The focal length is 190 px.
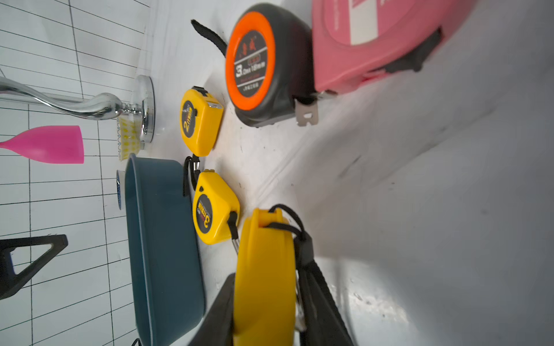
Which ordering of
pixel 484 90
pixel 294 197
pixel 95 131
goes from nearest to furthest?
pixel 484 90, pixel 294 197, pixel 95 131

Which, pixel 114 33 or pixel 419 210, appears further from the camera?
pixel 114 33

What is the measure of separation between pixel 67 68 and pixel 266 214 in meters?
0.829

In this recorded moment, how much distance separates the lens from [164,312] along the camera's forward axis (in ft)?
0.705

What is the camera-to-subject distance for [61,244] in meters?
0.259

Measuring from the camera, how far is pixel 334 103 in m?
0.107

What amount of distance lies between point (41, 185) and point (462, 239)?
0.954 m

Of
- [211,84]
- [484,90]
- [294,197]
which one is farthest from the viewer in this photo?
[211,84]

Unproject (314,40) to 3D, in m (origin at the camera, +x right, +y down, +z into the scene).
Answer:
(0.021, -0.059, 0.092)

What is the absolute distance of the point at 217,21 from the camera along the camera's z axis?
200 millimetres

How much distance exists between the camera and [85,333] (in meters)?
0.597

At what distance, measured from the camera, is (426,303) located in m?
0.081

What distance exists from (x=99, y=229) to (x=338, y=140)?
34.15 inches

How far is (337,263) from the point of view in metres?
0.111

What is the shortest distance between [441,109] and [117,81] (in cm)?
85.4

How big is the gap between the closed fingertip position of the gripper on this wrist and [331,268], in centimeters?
4.0

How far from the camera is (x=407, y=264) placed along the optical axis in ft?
0.280

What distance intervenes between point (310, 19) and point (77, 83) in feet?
2.805

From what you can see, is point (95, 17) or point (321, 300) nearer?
point (321, 300)

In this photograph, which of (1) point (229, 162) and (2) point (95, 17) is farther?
(2) point (95, 17)

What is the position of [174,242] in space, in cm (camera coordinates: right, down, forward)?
(-11.8, 8.1, 24.1)

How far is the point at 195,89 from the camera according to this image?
19.6 cm

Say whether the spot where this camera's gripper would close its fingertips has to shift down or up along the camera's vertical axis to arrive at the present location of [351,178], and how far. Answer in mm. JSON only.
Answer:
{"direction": "up", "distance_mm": 48}

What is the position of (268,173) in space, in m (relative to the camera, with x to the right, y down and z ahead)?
(-0.001, 0.000, 0.152)

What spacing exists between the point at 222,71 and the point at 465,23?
7.11 inches

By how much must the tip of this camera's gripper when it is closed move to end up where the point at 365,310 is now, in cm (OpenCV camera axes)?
(4.9, 1.5, 0.5)

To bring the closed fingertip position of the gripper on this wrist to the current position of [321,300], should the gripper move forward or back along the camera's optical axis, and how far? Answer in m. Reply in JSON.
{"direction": "back", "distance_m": 0.023}
